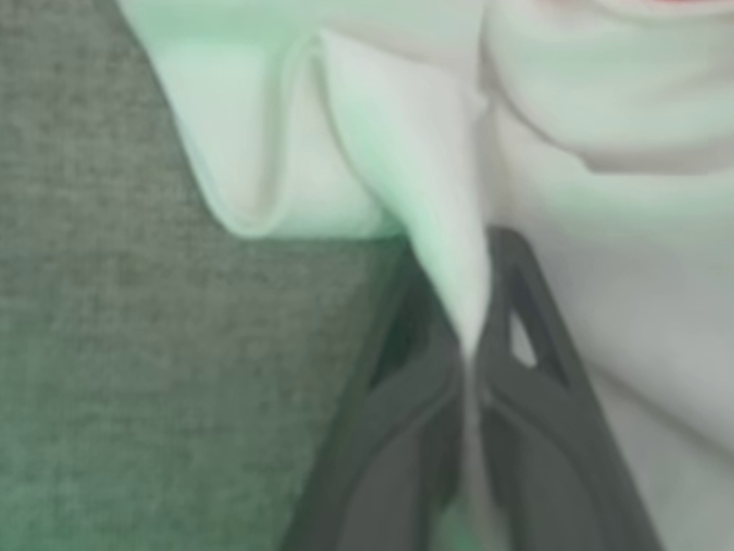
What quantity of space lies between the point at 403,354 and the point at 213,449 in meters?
0.022

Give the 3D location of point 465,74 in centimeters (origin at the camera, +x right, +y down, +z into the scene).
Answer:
(1.1, -2.3, 9.6)

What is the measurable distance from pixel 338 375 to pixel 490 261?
2.0 cm

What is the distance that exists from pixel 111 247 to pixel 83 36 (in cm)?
2.2

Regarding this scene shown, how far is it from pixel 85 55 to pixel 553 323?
0.055 meters

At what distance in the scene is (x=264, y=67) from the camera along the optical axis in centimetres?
9.3

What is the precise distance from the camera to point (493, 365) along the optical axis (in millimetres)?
80

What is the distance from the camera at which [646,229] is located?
8.8 centimetres

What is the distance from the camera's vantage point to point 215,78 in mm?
93

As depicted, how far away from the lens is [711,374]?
84 millimetres

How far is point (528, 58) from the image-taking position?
0.309ft

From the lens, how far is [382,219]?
95mm

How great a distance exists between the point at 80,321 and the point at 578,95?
5.6 centimetres

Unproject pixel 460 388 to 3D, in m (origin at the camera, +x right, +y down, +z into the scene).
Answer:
(0.009, 0.010, 0.081)

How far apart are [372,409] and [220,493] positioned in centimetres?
2.2

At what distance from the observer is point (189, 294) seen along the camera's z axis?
0.092 m

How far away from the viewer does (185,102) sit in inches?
3.67

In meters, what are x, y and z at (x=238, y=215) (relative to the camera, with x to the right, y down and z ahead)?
(-0.013, -0.007, 0.093)
